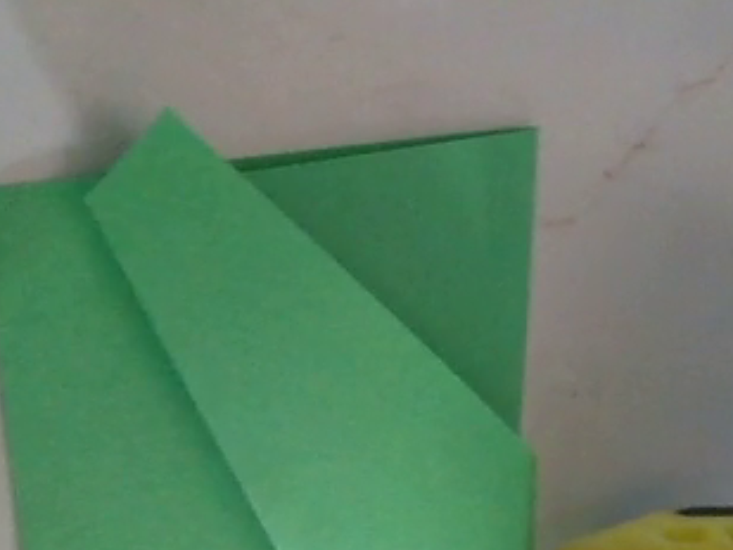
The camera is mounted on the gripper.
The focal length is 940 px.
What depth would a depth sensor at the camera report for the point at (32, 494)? The distance from the camera to the point at (32, 494) comes out to 115 mm.
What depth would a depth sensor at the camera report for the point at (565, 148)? The distance from the camera to the point at (565, 148) comes out to 173 mm.
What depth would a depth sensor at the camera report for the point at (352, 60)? The distance from the camera to the point at (352, 60) comes out to 135 mm.
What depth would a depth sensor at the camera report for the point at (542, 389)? The distance from the camera to the point at (542, 389) comes out to 184 mm.
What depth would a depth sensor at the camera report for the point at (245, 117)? The distance from the camera to the point at (245, 117) comes out to 125 mm.
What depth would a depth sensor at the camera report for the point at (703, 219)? The distance from the camera to the point at (703, 219) comes out to 211 mm.
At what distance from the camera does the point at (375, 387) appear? The point at (375, 387) appears at a camera distance of 149 mm.
